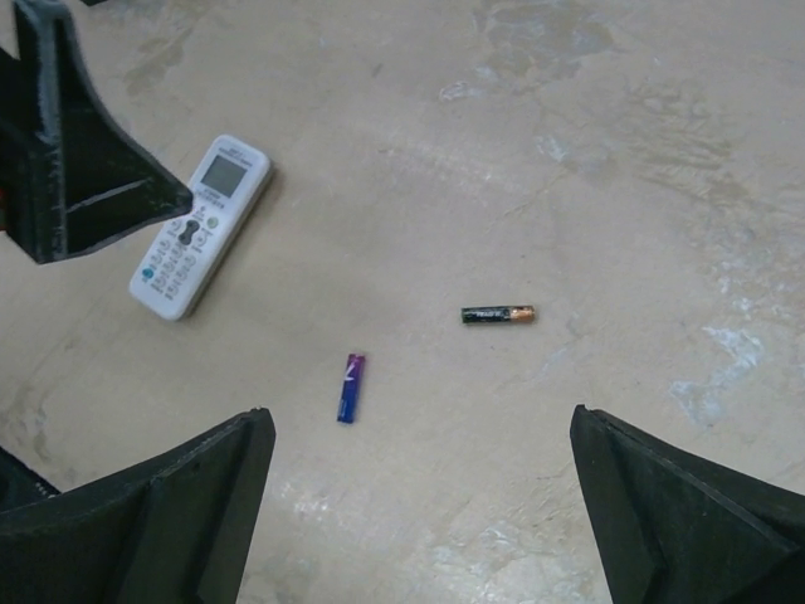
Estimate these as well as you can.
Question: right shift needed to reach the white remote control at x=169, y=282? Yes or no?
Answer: No

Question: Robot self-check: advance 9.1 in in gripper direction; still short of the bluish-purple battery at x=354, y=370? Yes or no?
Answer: No

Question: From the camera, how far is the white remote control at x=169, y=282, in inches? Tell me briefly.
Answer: The camera is 14.6 in from the white remote control at x=169, y=282.

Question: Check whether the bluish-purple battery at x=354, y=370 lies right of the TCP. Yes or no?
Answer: No

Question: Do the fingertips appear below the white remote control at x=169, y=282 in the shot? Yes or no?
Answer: Yes.

